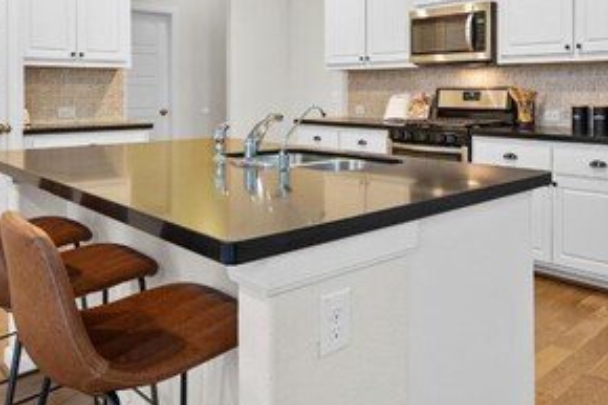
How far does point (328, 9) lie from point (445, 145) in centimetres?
221

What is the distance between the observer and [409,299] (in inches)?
58.0

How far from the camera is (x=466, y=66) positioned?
475 centimetres

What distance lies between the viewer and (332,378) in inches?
51.4

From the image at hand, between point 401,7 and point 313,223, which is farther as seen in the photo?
point 401,7

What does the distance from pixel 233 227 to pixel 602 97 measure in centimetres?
355

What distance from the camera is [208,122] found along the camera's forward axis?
7.33 m

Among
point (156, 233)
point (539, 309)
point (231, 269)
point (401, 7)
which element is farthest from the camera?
point (401, 7)

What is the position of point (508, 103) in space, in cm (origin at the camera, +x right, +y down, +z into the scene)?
(147, -70, 416)

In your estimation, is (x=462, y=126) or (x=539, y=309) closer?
(x=539, y=309)

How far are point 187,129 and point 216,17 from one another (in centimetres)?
134

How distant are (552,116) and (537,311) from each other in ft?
5.59

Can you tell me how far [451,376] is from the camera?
5.34 feet

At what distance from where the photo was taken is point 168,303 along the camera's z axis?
166 centimetres

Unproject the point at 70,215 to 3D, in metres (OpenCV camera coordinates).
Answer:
(-0.92, 0.03, 2.71)

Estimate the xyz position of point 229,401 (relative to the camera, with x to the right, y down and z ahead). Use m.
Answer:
(-0.19, 0.54, 1.83)

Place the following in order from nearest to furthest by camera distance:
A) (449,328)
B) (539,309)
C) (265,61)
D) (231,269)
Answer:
(231,269) → (449,328) → (539,309) → (265,61)

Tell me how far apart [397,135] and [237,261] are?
3464 mm

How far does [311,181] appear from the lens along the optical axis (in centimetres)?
180

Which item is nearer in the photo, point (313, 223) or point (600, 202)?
point (313, 223)

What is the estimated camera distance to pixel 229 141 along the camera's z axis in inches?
122

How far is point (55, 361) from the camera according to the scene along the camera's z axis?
1.35 metres

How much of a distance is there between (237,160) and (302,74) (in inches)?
167
